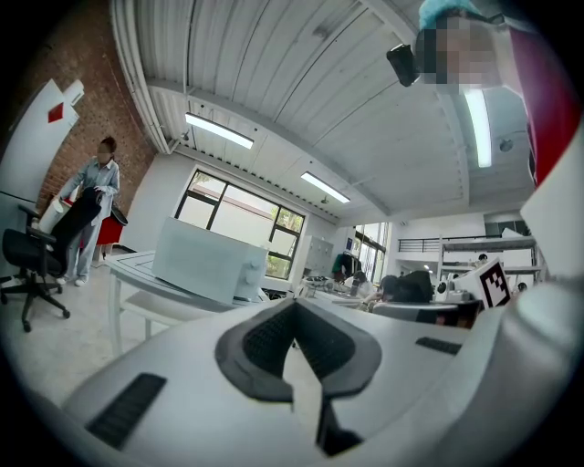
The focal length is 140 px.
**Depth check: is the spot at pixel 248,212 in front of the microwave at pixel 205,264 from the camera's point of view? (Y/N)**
N

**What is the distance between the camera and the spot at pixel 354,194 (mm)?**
That's 3116 mm.

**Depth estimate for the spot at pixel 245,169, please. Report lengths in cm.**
316.1 cm, roughly.

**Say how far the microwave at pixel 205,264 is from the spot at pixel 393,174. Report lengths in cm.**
Roughly 285.7 cm.

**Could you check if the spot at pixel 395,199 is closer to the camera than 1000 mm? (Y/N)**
N

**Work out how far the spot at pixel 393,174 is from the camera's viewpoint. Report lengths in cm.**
The depth is 201.0 cm.

